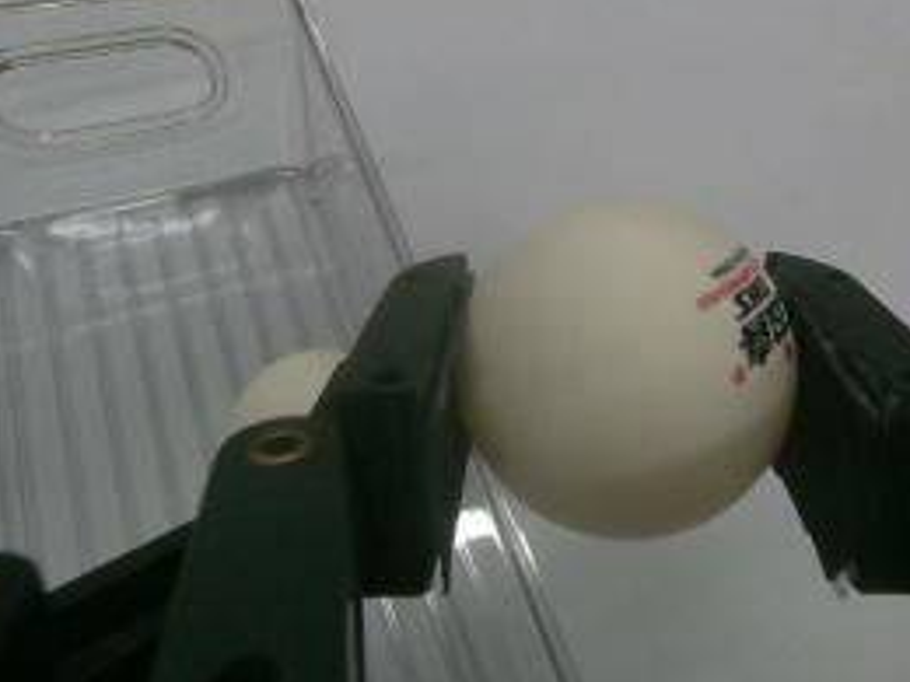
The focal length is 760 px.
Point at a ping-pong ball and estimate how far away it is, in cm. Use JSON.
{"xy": [628, 358], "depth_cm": 6.9}
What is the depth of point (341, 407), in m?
0.077
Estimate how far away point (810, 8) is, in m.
0.333
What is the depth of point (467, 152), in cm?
25.8
